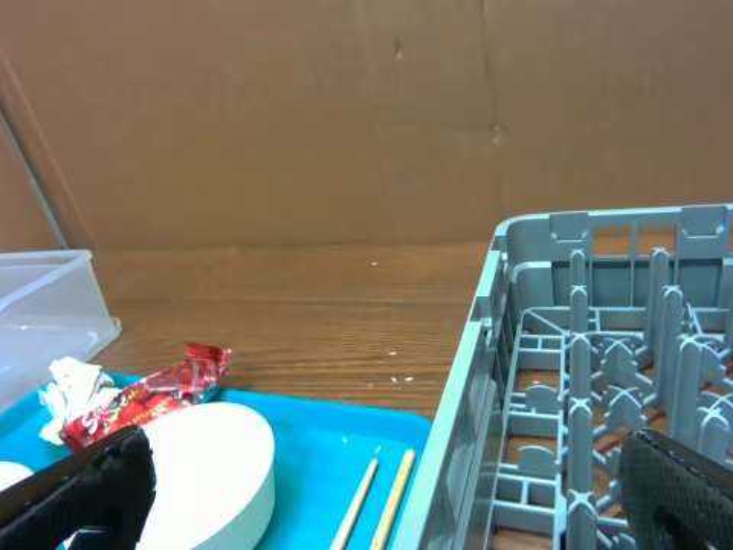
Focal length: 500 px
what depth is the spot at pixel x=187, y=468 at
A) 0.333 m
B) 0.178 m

A

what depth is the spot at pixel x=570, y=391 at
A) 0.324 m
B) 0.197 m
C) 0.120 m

A

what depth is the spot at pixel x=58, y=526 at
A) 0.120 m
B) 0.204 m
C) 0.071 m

C

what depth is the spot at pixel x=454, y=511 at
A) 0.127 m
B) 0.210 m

B

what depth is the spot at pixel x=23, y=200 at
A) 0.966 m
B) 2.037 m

A

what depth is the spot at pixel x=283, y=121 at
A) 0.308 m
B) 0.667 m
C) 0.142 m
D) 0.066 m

B

